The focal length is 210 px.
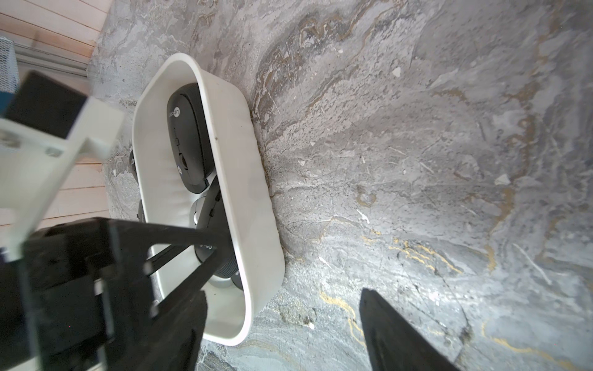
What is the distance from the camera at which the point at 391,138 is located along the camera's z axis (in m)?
0.15

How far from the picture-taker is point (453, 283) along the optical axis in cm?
13.4

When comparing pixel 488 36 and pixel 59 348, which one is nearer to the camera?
pixel 59 348

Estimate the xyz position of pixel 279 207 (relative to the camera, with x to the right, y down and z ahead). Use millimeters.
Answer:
(-6, 24, 214)

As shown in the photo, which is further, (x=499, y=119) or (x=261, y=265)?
(x=261, y=265)

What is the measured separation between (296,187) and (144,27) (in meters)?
0.39

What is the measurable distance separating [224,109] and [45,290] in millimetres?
146

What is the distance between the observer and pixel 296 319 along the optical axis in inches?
8.44

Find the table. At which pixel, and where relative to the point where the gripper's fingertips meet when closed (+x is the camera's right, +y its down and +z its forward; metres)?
(418,160), offset (0.089, -0.065, 0.044)

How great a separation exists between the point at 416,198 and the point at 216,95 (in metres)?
0.17

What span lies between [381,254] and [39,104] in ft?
0.72

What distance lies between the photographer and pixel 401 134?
0.14m

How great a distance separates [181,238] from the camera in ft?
0.41

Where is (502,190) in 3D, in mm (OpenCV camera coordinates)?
(123, 4, 117)

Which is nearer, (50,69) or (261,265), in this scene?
(261,265)

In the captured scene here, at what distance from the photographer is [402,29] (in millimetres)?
138

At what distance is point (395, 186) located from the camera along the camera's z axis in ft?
0.49

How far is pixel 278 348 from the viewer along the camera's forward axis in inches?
9.15
